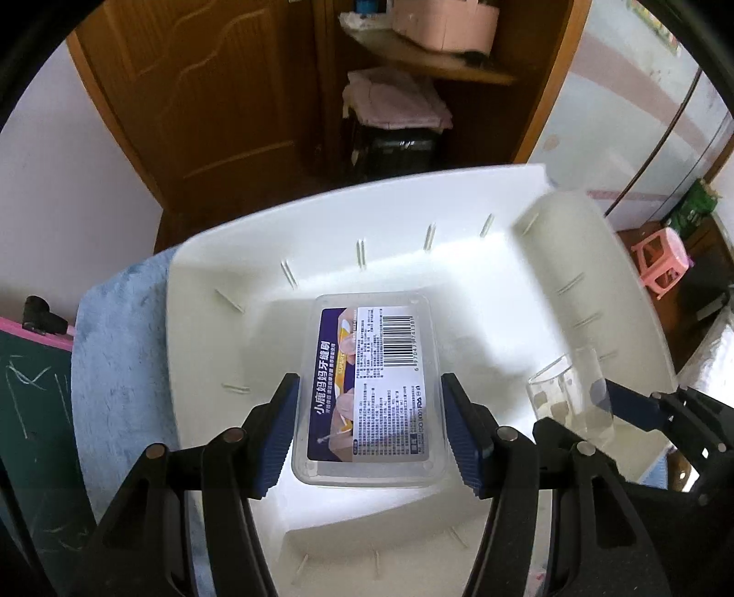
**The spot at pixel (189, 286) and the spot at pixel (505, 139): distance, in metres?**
Close to 0.69 metres.

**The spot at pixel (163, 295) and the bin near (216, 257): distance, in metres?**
Close to 0.12 metres.

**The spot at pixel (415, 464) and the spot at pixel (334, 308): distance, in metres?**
Close to 0.07 metres.

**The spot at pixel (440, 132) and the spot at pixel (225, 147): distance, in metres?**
Close to 0.82 metres.

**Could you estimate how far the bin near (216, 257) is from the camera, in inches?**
It's roughly 6 inches from the lens.

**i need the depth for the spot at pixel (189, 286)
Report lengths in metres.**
The depth is 0.15 metres.

